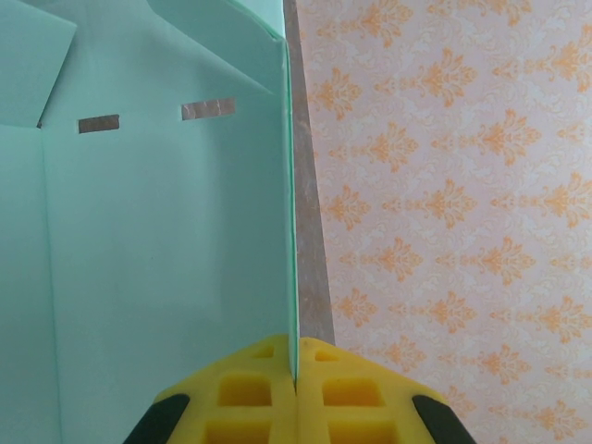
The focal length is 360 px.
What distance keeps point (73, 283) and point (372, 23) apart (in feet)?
1.297

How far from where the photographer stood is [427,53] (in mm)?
395

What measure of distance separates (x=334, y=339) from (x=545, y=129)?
37.5 centimetres

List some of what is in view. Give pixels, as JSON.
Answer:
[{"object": "paper box", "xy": [166, 259]}]

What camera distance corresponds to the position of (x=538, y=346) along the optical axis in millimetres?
442

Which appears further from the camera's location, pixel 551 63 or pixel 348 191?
pixel 348 191

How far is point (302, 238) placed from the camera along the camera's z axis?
1.365 ft

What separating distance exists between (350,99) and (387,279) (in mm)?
237

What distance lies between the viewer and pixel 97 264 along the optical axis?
0.155m

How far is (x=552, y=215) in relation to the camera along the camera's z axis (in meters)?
0.399

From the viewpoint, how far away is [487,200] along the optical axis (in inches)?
16.39

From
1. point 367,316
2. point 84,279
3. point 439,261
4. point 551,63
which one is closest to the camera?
point 84,279

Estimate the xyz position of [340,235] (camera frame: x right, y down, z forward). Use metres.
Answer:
(0.055, 0.022, 0.487)

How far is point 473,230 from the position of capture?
1.412ft

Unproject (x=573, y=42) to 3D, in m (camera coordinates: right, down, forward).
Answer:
(0.269, -0.174, 0.352)

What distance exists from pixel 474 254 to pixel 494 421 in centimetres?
24.3

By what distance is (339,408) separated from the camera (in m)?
0.061
